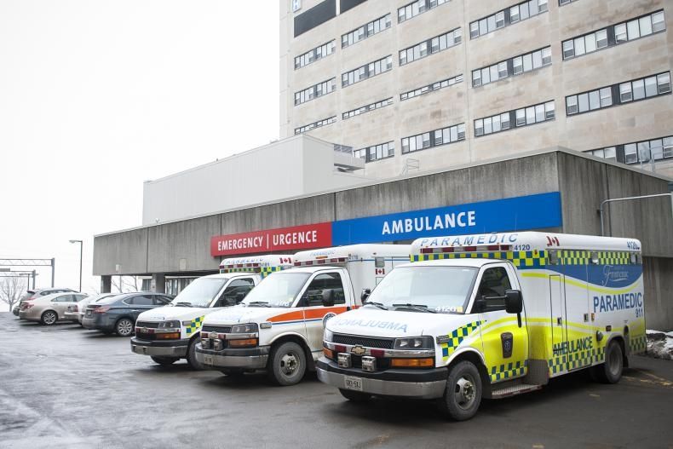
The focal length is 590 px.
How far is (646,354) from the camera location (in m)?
14.2

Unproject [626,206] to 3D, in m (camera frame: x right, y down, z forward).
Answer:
(8.73, -0.54, 17.84)

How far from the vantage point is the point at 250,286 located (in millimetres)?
13711

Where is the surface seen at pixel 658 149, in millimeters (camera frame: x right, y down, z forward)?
(17870, -4155, 32875)

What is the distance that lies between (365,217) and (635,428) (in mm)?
13599

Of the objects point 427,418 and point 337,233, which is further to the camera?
point 337,233

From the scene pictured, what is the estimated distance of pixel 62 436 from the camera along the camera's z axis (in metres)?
7.13

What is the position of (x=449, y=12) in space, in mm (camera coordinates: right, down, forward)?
(8325, -15645, 43750)

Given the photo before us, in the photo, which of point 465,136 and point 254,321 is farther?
point 465,136

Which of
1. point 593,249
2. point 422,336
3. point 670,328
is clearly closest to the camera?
point 422,336

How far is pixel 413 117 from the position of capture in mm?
46344

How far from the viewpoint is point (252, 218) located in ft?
85.7

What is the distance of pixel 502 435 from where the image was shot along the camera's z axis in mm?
6941

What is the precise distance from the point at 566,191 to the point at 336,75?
40738 mm

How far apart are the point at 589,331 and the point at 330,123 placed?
45.9 meters

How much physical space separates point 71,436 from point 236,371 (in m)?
3.92

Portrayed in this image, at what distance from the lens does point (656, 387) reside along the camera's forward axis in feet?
33.1

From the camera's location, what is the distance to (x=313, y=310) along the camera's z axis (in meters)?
11.1

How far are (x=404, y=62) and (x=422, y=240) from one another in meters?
39.8

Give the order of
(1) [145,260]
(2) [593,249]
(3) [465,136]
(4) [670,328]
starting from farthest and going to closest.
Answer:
(3) [465,136], (1) [145,260], (4) [670,328], (2) [593,249]

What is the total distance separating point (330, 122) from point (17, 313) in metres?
30.3

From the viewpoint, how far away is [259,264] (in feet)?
46.8

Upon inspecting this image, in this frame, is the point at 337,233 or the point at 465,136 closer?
the point at 337,233
